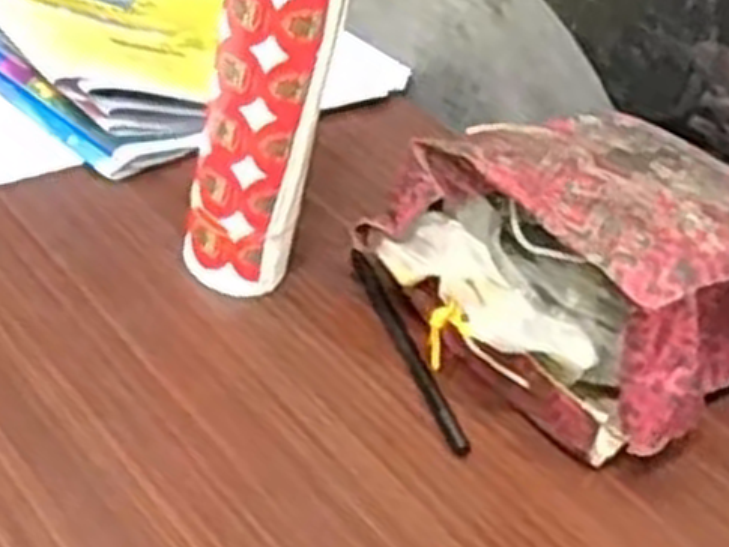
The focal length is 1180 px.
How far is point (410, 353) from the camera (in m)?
0.55
